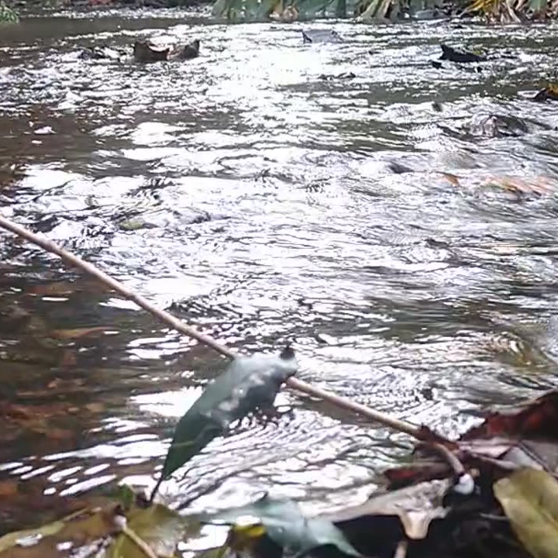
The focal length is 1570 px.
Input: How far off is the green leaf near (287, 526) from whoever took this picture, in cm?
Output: approx. 90.4 cm
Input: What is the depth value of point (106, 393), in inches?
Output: approx. 49.7 in
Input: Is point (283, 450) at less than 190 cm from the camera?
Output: yes
